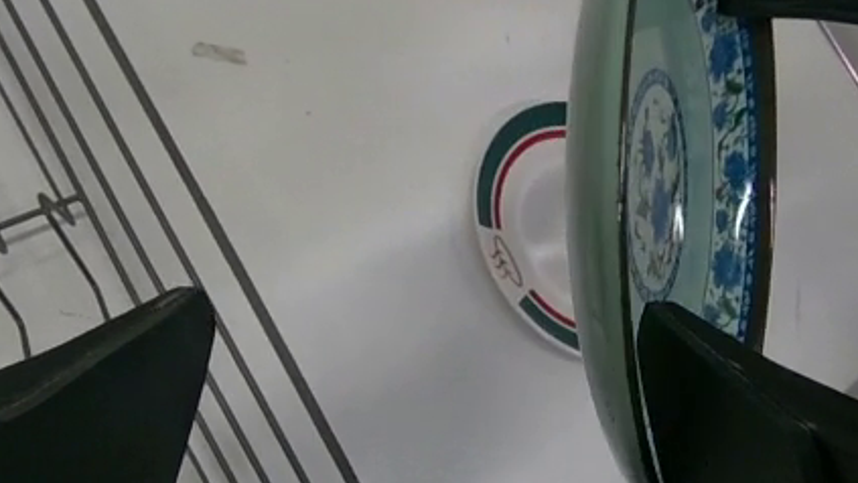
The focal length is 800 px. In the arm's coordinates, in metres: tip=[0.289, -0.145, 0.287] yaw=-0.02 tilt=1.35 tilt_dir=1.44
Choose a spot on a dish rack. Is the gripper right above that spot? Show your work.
Dish rack: pixel (3, 195)
Where the gripper would land: (187, 480)
Offset right in the picture ≈ -0.106 m
Offset up in the picture ≈ 0.124 m
Picture right, in the arm's axes = (cos(yaw), sin(yaw)) = (cos(-0.02), sin(-0.02)) = (1.000, -0.020)
Picture up, in the arm's axes = (-sin(yaw), cos(yaw)) = (0.020, 1.000)
Move = offset right × picture right + offset up × picture up = -0.106 × (1.000, -0.020) + 0.124 × (0.020, 1.000) = (-0.104, 0.126) m
New position = tip + move = (0.289, -0.145) + (-0.104, 0.126) = (0.185, -0.019) m
Distance to move = √((-0.104)² + 0.126²) = 0.163 m
Lined up (within 0.02 m)? 0.163 ≥ 0.02, so no
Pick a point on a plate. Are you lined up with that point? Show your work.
Plate: pixel (522, 169)
Where the gripper would land: (187, 480)
Offset right in the picture ≈ 0.180 m
Offset up in the picture ≈ 0.206 m
Picture right, in the arm's axes = (cos(yaw), sin(yaw)) = (cos(-0.02), sin(-0.02)) = (1.000, -0.020)
Picture up, in the arm's axes = (-sin(yaw), cos(yaw)) = (0.020, 1.000)
Move = offset right × picture right + offset up × picture up = 0.180 × (1.000, -0.020) + 0.206 × (0.020, 1.000) = (0.184, 0.202) m
New position = tip + move = (0.289, -0.145) + (0.184, 0.202) = (0.473, 0.057) m
Distance to move = √(0.184² + 0.202²) = 0.273 m
Lined up (within 0.02 m)? 0.273 ≥ 0.02, so no
